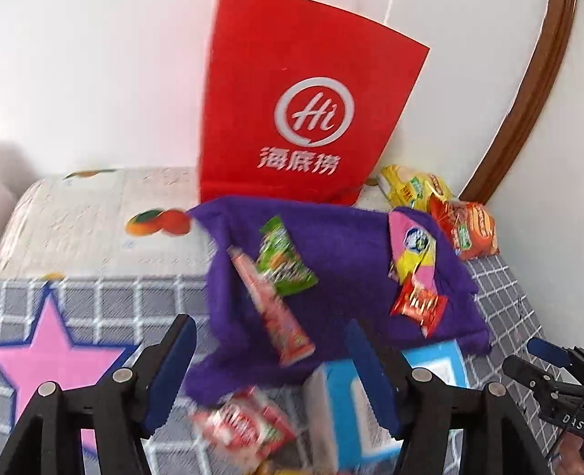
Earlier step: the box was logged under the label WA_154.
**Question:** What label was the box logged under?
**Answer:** WA_154

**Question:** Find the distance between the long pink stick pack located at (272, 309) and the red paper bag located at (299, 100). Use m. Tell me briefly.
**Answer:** Looks like 0.206 m.

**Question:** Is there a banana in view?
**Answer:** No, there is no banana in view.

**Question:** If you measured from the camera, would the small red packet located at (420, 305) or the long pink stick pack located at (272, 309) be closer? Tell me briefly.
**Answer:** the long pink stick pack

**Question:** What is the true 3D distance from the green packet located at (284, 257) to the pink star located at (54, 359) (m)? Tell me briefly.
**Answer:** Roughly 0.252 m in a straight line.

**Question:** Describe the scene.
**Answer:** An open box with a dark purple interior and a raised red lid sits on a patterned cloth, with a few colourful snack packets inside. More packets and a blue and white box lie around it. Black gripper fingers reach in from the bottom of the view.

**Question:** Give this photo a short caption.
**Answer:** Snack packets in and around an open box

